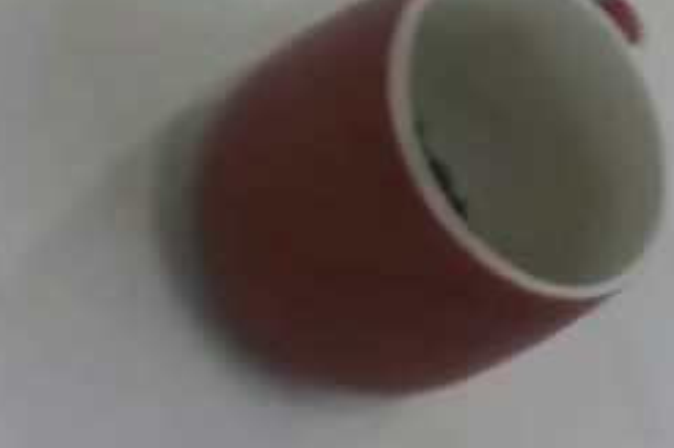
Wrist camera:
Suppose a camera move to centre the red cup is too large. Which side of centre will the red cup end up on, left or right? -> left
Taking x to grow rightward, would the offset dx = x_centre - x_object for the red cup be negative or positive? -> negative
